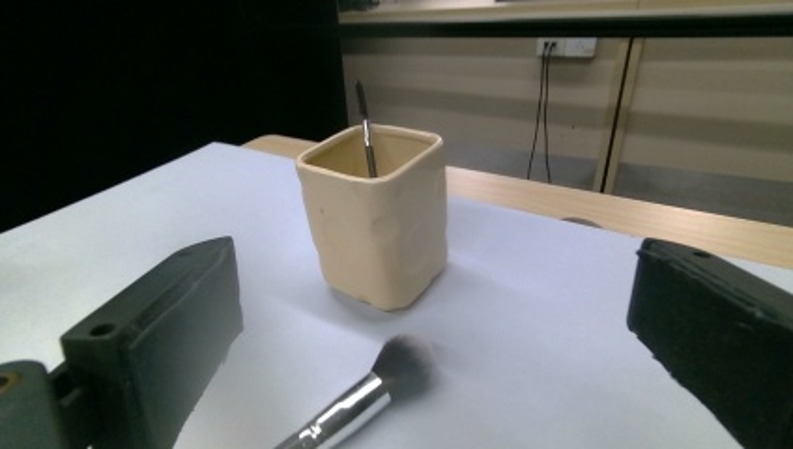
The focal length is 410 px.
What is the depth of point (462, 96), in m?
1.524
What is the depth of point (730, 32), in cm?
78.4
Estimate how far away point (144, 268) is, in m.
0.371
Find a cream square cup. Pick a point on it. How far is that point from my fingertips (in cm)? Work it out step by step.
Where the fingertips would meet: at (427, 247), depth ≈ 11.2 cm
Cream square cup: at (374, 216), depth ≈ 24.1 cm
Forward = object depth - fingertip depth = 24.1 - 11.2 = 12.9 cm
Right of the fingertips ≈ -2.1 cm
Down from the fingertips ≈ -1.1 cm
Straight-line distance = √(forward² + right² + down²) = √(12.9² + (-2.1)² + (-1.1)²) = 13.1 cm
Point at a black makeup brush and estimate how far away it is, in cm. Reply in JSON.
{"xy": [397, 378], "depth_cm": 22.4}
